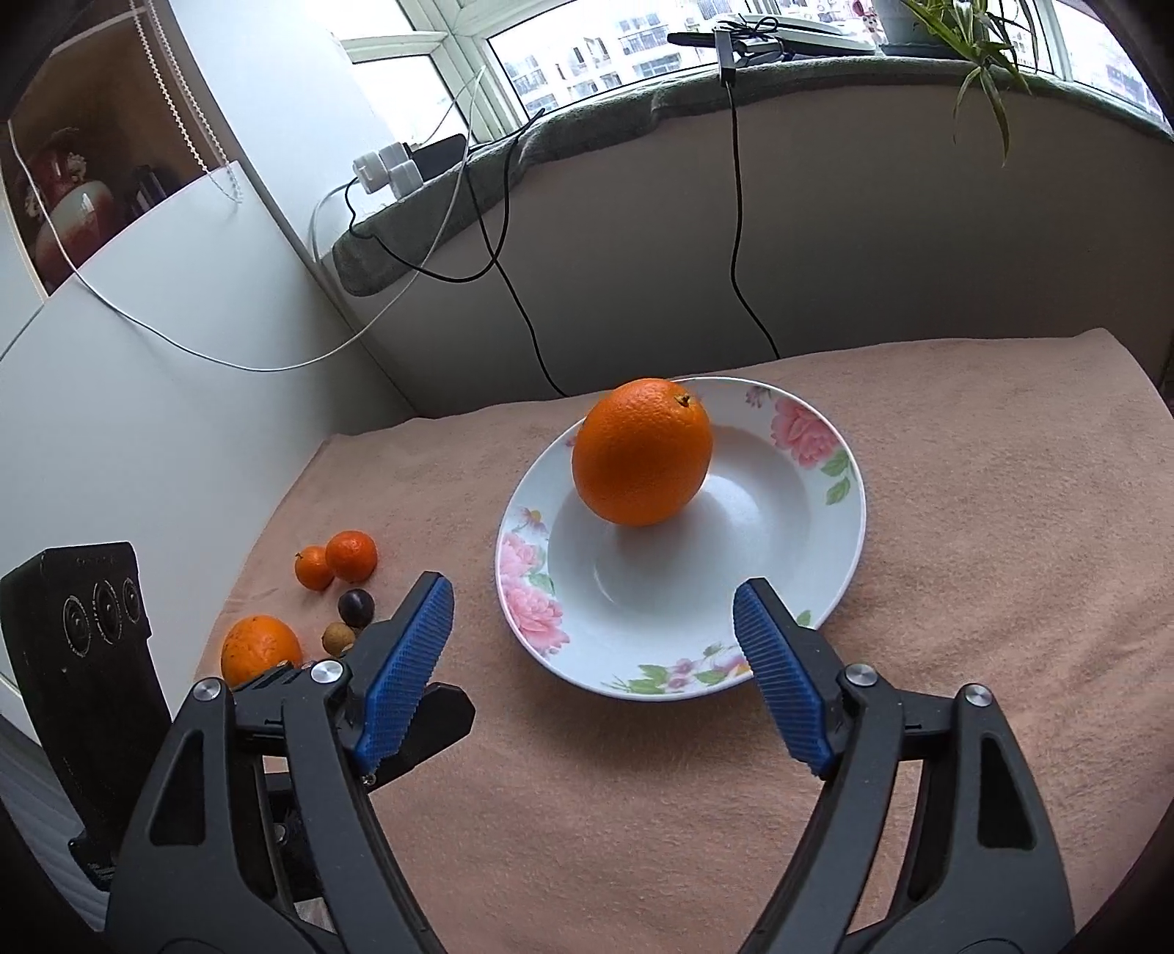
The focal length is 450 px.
Which way must the camera pan, right or left, for the power strip to leave the frame without ever passing the middle?
right

With a gradient filter shading the lower part of the frame, which of the power strip or the big orange at [643, 450] receives heavier shading?
the big orange

Which side edge of the frame is the white floral plate at [822, 544] closest to: right or left?
right

Turn the photo upside down with a half-turn. Is the power strip then to the right or left of the big orange at [643, 450]?
right

If the big orange at [643, 450] and the power strip swapped places, would the big orange at [643, 450] end up farther from the camera than it is now?
yes

A rangefinder aimed at the big orange at [643, 450] accidentally measured the power strip instead. Is the resulting reading for the big orange at [643, 450] too high or too low?
too high

